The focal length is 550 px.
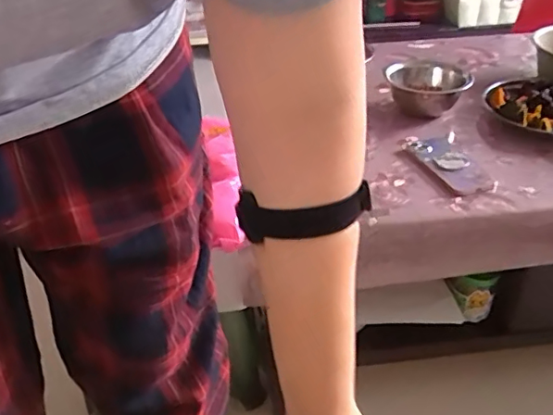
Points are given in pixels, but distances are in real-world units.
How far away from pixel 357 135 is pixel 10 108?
9.76 inches

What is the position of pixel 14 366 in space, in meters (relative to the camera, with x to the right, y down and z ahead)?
(-0.251, 0.152, 0.529)

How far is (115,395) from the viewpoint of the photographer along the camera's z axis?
1.962ft

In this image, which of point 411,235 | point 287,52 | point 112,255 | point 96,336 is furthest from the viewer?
point 411,235

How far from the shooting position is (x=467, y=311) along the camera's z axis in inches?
41.37

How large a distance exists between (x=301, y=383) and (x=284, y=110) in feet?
0.63

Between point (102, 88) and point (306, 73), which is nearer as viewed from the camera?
point (306, 73)

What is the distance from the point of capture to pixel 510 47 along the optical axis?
4.414ft

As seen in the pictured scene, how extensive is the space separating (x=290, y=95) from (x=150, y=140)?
7.15 inches

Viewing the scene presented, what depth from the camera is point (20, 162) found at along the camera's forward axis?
42.5 cm

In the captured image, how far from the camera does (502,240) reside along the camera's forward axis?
89.0 cm

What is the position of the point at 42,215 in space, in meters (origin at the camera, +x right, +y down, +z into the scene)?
(-0.184, 0.006, 0.433)

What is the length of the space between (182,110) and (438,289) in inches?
30.36

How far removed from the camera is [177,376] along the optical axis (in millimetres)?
629

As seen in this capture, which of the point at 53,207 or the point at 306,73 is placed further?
the point at 53,207

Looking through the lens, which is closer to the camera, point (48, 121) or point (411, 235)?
point (48, 121)

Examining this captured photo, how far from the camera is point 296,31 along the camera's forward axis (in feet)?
0.96

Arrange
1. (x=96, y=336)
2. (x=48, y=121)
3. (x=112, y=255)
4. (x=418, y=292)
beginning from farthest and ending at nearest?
(x=418, y=292)
(x=96, y=336)
(x=112, y=255)
(x=48, y=121)

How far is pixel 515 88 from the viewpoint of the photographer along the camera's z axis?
1.14 m

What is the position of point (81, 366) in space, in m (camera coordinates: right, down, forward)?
(-0.215, 0.175, 0.610)

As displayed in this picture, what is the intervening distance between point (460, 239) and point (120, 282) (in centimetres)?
56.7

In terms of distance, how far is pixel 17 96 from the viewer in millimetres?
390

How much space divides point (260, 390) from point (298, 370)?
805 millimetres
